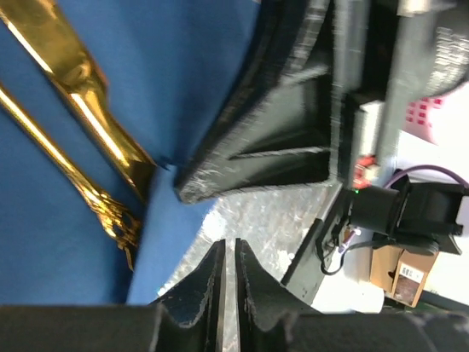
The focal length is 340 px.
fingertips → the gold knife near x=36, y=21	4 in
